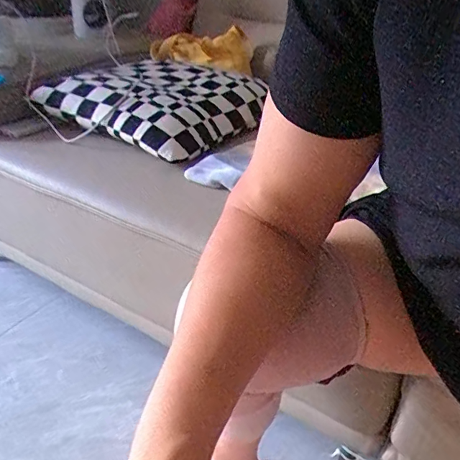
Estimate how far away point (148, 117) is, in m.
0.870
